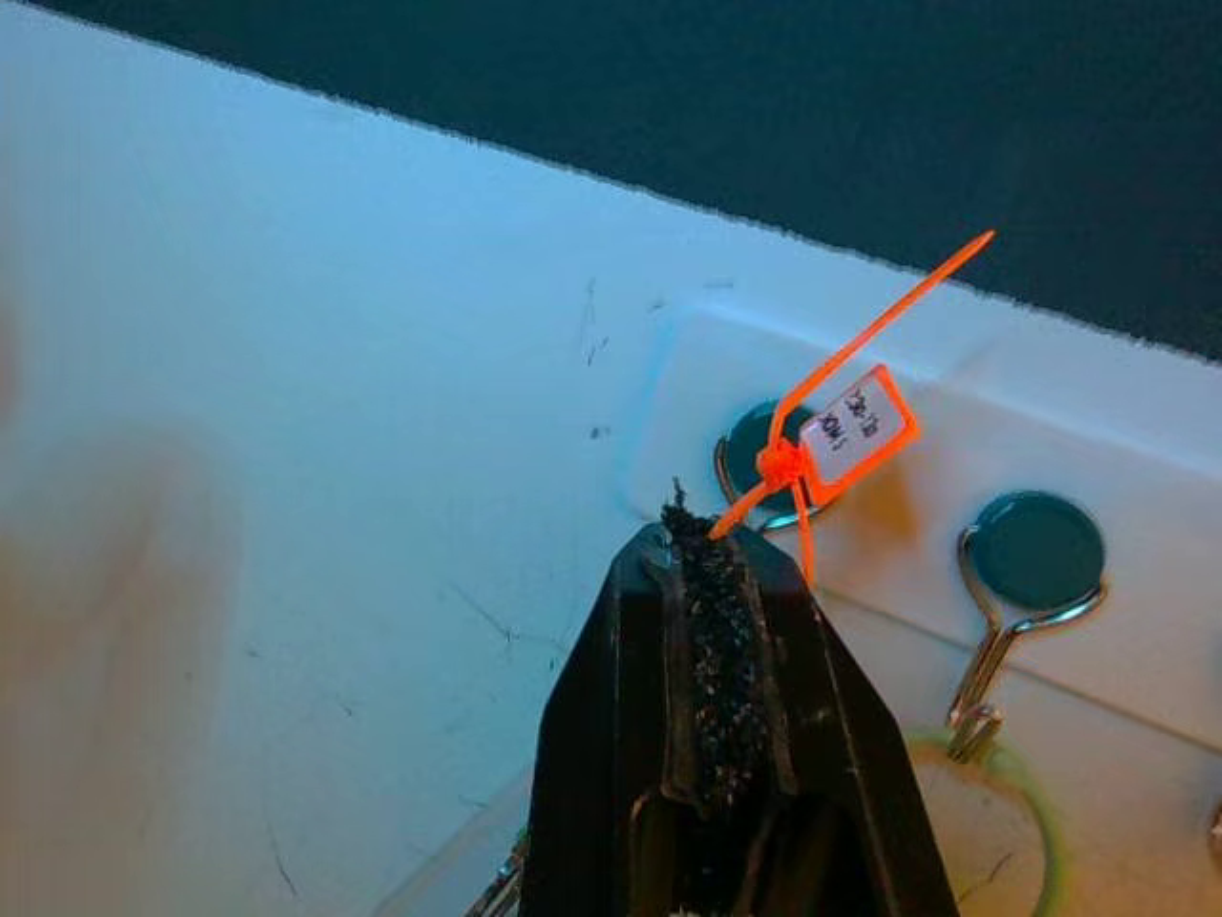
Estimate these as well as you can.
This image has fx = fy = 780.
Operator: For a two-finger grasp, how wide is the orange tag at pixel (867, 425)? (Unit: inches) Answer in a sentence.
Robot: From the image, the width of the orange tag at pixel (867, 425) is estimated at 0.6 inches.
